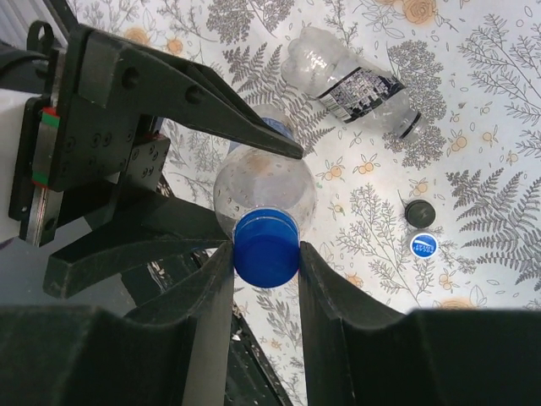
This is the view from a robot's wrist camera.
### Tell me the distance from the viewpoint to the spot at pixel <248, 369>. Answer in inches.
Looks like 18.0 in.

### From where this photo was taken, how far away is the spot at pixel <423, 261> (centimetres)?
37.3 cm from the camera.

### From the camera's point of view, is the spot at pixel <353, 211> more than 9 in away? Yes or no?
Yes.

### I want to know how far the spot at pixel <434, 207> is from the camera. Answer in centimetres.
36.0 cm or so.

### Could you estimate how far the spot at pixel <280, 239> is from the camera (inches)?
Around 5.4 in.

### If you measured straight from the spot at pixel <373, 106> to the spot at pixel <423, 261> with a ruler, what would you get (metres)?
About 0.185 m.

